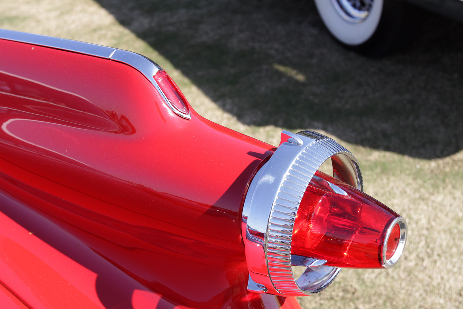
Prompt: What's the camera's distance to the point at [161, 116]?
A: 86 cm
B: 41 cm
C: 59 cm
Response: C

Prompt: What's the camera's distance to the taillight located at [314, 218]?
A: 52 cm
B: 34 cm
C: 79 cm
D: 121 cm
Response: A

Prompt: What's the camera's distance to the round chrome-rimmed lens located at [399, 241]?
A: 53 cm
B: 91 cm
Response: A

Prompt: What's the camera's distance to the chrome housing?
A: 49 cm
B: 27 cm
Response: A

Prompt: What's the camera's distance to the red taillight lens located at [346, 227]?
A: 51 cm
B: 73 cm
Response: A

Prompt: What's the camera's distance to the point at [108, 232]?
A: 62 cm
B: 33 cm
Response: A

Prompt: Depth reading at the point at [5, 259]?
A: 59 cm
B: 37 cm
Response: A

